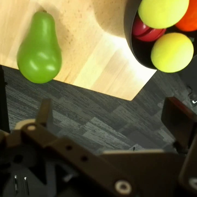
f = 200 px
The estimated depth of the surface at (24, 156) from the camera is 10 centimetres.
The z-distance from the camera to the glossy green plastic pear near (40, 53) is 25 centimetres.
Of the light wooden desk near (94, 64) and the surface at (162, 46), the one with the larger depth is the light wooden desk near (94, 64).
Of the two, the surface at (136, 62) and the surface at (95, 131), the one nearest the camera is the surface at (136, 62).
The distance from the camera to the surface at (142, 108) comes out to 200 centimetres.
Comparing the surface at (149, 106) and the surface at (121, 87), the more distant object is the surface at (149, 106).
